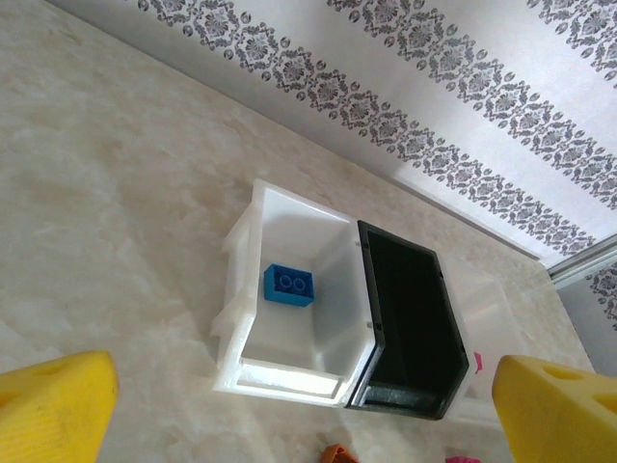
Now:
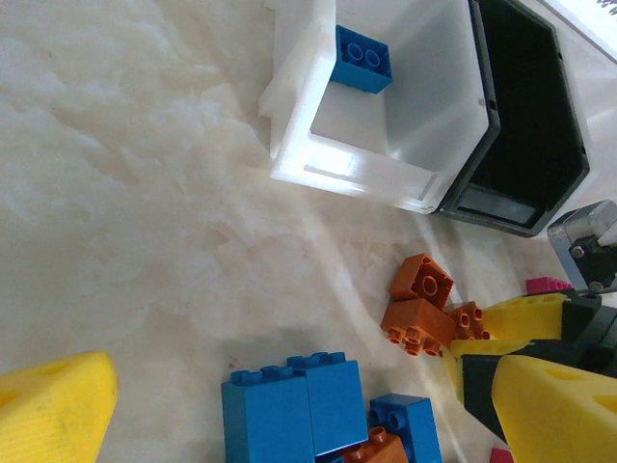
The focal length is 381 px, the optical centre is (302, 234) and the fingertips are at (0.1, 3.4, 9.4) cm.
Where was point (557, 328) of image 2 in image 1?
out of view
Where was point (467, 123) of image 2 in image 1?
[359, 342]
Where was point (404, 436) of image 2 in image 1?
out of view
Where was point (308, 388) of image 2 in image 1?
out of view
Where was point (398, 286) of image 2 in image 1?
out of view
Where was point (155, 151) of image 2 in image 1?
[129, 371]
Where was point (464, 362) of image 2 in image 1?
out of view
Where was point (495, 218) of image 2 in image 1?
[401, 407]
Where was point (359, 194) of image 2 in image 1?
[283, 397]
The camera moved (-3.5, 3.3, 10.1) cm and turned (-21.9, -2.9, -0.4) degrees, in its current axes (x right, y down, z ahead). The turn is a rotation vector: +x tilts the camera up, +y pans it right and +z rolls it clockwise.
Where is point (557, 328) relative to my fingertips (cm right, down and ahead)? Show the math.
Match in image 1: out of view, so can't triangulate
Estimated depth ≈ 24.7 cm
Right of the camera ≈ 16.8 cm
Down from the camera ≈ 6.2 cm
Offset = (right, down, depth) - fingertips = (16.8, 6.2, 24.7) - (0.1, 3.4, 9.4) = (16.7, 2.8, 15.3) cm
If I closed now, would that point be between the fingertips? no
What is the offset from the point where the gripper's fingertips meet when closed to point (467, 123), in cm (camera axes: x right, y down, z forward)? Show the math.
Match in image 1: (359, 342)
Lens distortion: small
Without the rotation = (359, 342) rotated by (21.9, 2.9, 0.4) degrees = (377, 194)
Shift in x = 377 - 467 = -90 px
Pixels from centre = 377 - 302 = 75 px
Depth = (focal length × move right - pixels from centre × move ahead) / shift = (381 × (-3.5) - 75 × 10.1) / (-90) = (-1333.5 - 757.5) / (-90) = -2091 / (-90) = 23.2 cm
Right of the camera ≈ 10.2 cm
Down from the camera ≈ -6.8 cm
Offset = (right, down, depth) - fingertips = (10.2, -6.8, 23.2) - (0.1, 3.4, 9.4) = (10.1, -10.2, 13.8) cm
If I closed now, would that point be between the fingertips? no
